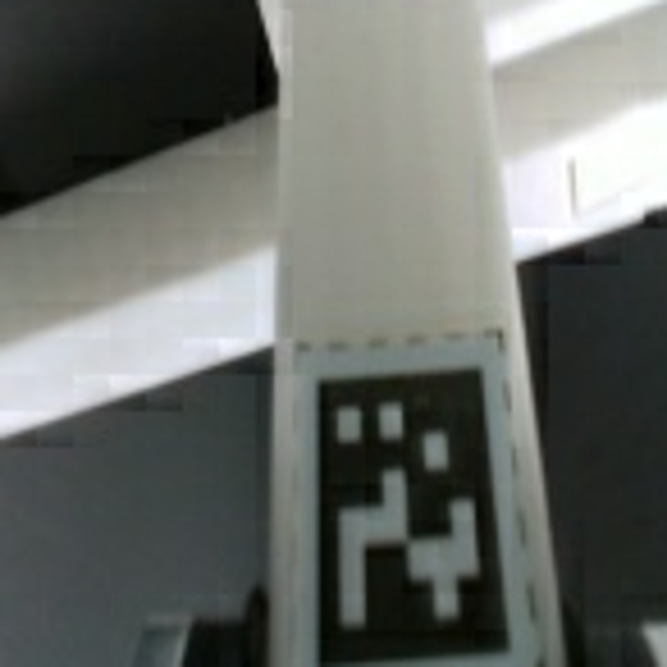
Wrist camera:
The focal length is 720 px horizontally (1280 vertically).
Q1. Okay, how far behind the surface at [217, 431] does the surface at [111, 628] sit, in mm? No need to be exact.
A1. 72 mm.

